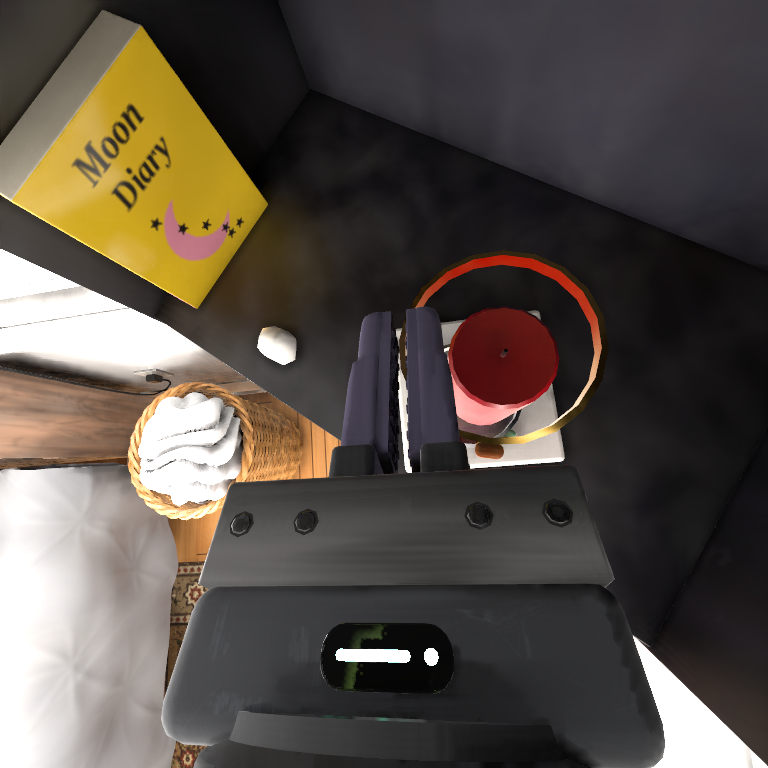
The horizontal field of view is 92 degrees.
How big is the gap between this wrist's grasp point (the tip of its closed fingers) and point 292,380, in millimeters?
148

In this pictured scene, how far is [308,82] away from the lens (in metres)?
0.30

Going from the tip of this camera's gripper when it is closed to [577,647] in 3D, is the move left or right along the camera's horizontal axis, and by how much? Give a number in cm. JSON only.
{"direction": "right", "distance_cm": 2.0}

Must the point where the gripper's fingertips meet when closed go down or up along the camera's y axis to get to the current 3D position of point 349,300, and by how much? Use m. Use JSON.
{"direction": "up", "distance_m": 0.040}

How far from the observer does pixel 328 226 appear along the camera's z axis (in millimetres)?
276

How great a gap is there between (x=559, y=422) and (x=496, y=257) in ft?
0.19

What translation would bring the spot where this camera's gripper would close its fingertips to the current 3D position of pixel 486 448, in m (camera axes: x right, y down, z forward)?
(0.026, 0.040, -0.013)

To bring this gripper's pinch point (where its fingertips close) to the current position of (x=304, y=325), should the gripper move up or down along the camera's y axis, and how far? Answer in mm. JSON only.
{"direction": "up", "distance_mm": 23}

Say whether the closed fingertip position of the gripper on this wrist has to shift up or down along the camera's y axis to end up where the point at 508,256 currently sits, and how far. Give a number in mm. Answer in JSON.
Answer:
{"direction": "up", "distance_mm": 24}

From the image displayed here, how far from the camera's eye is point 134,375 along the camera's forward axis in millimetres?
1243

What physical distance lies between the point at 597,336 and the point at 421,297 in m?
0.06

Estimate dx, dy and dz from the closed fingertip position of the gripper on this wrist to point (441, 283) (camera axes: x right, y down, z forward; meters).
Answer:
(0.015, -0.017, 0.004)

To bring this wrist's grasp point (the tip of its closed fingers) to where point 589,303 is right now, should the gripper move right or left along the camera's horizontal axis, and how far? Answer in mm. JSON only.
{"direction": "right", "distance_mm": 58}

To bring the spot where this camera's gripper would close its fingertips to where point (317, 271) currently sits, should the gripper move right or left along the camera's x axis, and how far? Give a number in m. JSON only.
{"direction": "left", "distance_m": 0.056}

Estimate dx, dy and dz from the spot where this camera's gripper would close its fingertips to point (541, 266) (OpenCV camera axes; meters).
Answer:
(0.047, -0.020, -0.006)

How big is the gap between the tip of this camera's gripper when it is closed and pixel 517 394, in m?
0.05

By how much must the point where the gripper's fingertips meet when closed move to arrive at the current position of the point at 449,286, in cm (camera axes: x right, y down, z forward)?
(3.9, -4.7, 12.3)

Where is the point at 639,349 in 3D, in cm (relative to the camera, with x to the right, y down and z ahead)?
(15.7, -2.1, 22.5)

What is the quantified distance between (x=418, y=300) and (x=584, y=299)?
54 millimetres

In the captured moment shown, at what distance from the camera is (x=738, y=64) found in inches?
5.85
